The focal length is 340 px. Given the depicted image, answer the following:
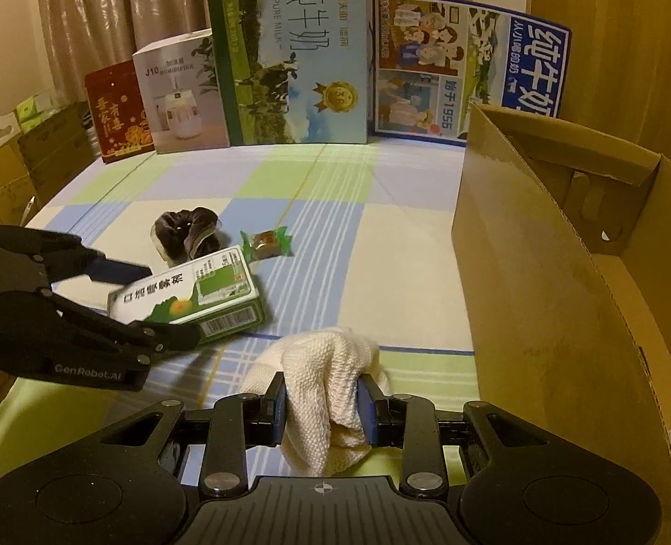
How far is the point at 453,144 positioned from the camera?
46.7cm

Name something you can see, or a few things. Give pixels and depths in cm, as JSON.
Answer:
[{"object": "white cloth", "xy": [324, 395], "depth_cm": 11.5}, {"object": "open cardboard carton", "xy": [532, 279], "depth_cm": 13.0}]

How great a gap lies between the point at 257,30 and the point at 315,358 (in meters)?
0.423

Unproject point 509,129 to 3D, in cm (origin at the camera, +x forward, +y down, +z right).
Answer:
(22.3, -11.0, 13.1)

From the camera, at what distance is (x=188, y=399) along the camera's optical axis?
0.193m

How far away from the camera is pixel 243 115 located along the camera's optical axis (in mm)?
441

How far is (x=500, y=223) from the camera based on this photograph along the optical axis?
0.171 meters

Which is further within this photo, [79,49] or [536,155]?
[79,49]

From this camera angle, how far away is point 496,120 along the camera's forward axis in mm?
221

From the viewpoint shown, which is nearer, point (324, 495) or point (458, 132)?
point (324, 495)

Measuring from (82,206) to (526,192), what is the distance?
50.7 centimetres

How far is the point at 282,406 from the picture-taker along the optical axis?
4.12 inches

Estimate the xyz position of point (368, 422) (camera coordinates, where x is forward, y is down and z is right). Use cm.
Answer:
(10.0, 4.6, 1.1)

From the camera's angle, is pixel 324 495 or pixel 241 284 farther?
pixel 241 284

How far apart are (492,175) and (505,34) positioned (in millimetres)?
331

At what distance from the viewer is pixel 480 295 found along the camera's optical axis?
21.0 cm

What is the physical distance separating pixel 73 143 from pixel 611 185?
1.447 meters

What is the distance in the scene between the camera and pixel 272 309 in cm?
24.7
